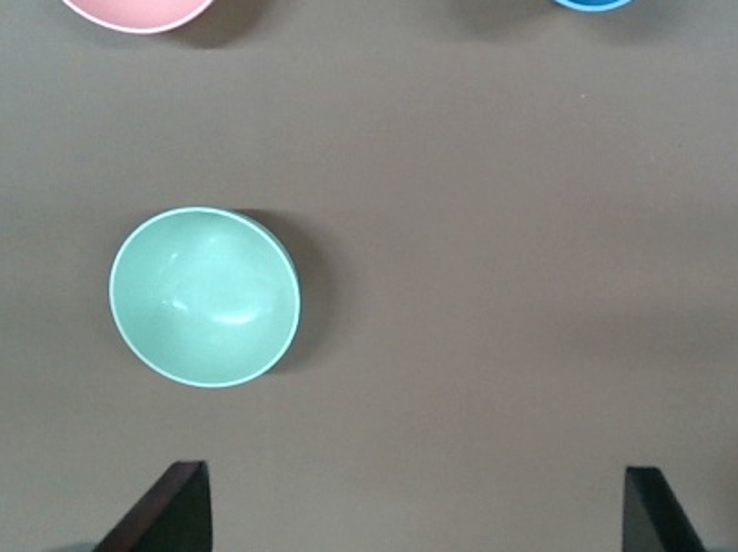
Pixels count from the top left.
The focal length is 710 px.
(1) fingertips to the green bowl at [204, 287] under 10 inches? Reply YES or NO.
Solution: NO
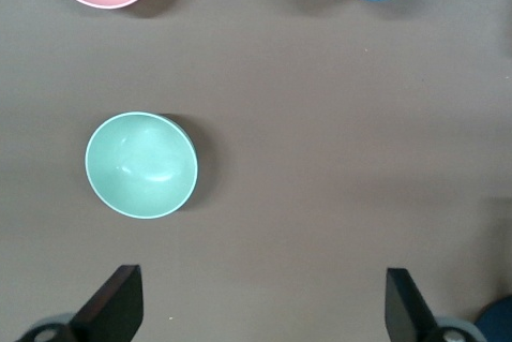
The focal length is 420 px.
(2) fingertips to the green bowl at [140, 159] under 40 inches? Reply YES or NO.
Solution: YES
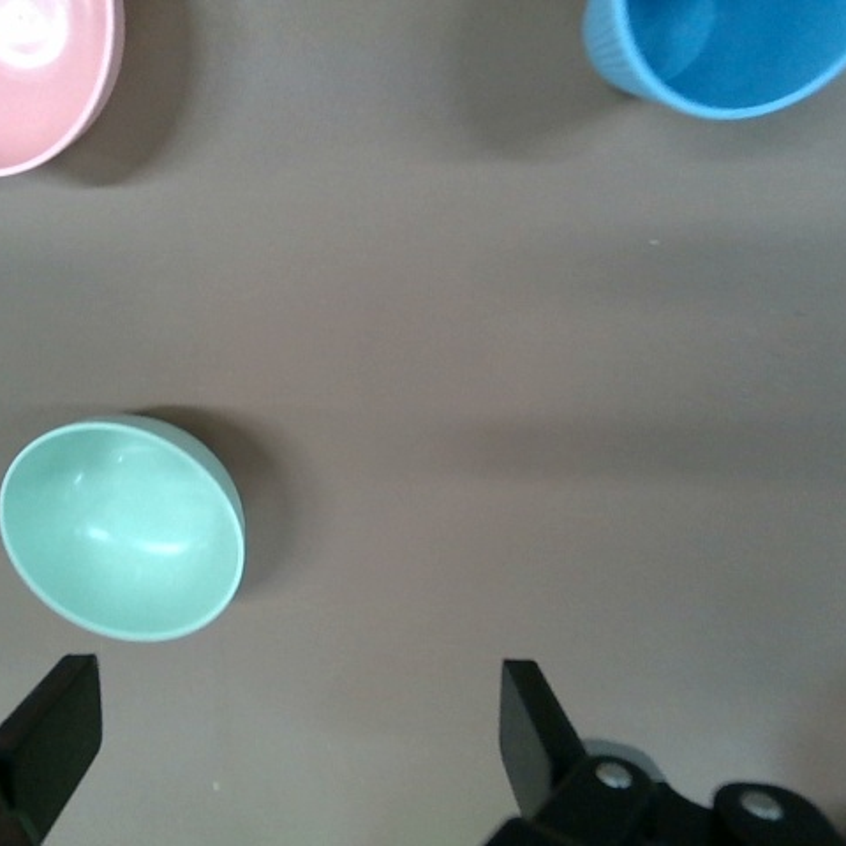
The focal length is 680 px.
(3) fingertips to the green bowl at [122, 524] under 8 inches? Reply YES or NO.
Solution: NO
